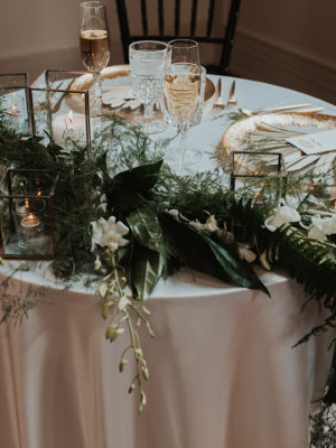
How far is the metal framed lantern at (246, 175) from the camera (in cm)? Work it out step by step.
Edge pixels: (229, 170), (283, 170)
Physical size ≈ 11.0 cm
Size in pixels = 283 - 229 = 54 px
Focal length ≈ 640 px
Depth = focal length * physical size / size in pixels = 640 * 11.0 / 54 = 130.4 cm
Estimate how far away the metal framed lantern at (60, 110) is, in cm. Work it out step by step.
Edge pixels: (67, 70), (67, 149)
Physical size ≈ 16.4 cm
Size in pixels = 149 - 70 = 79 px
Depth = focal length * physical size / size in pixels = 640 * 16.4 / 79 = 132.9 cm
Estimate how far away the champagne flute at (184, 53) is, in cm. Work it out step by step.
Edge pixels: (168, 51), (199, 51)
Physical size ≈ 6.3 cm
Size in pixels = 199 - 168 = 31 px
Depth = focal length * physical size / size in pixels = 640 * 6.3 / 31 = 130.1 cm
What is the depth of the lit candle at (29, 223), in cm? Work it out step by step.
Edge pixels: (23, 229), (37, 215)
Physical size ≈ 3.3 cm
Size in pixels = sqrt((37 - 23)^2 + (229 - 215)^2) = 20 px
Depth = focal length * physical size / size in pixels = 640 * 3.3 / 20 = 105.6 cm
